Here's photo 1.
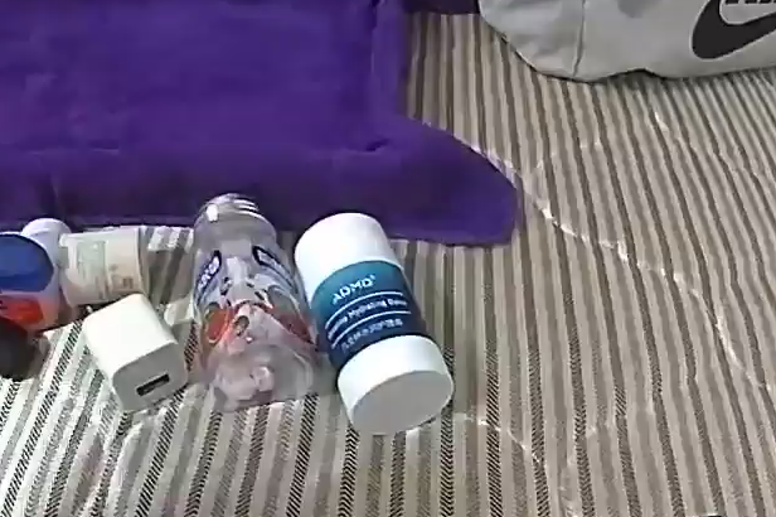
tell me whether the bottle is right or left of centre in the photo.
left
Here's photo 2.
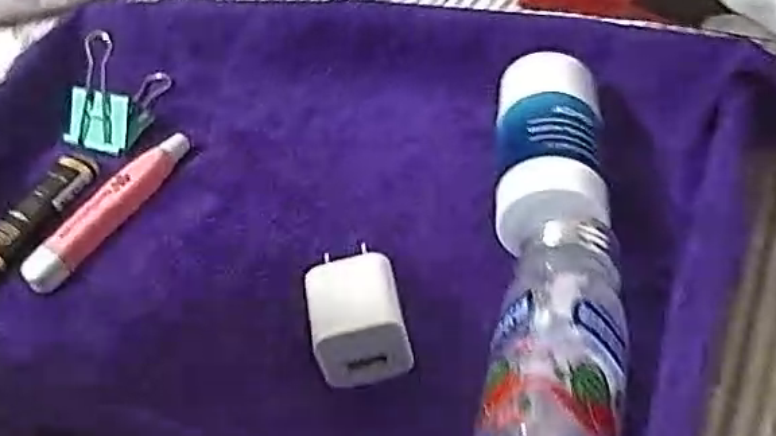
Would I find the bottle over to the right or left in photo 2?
right
